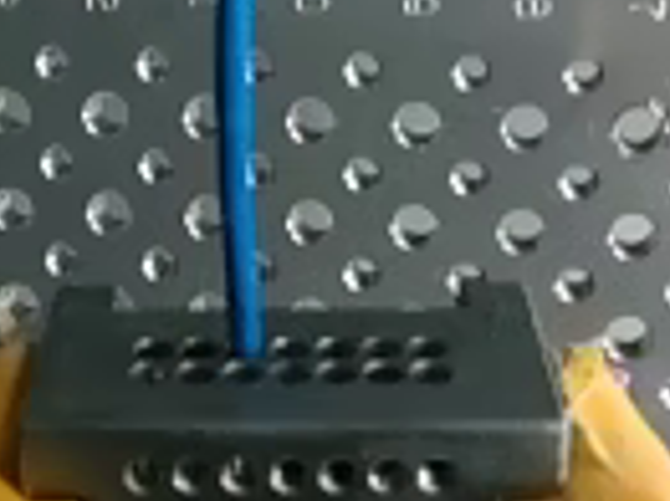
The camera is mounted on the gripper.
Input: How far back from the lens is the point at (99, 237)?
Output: About 11.8 inches
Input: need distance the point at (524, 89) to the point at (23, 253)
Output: About 4.1 inches
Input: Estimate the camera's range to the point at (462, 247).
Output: About 11.4 inches
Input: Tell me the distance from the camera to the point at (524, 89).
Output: About 11.0 inches
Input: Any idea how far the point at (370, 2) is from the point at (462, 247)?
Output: About 1.9 inches
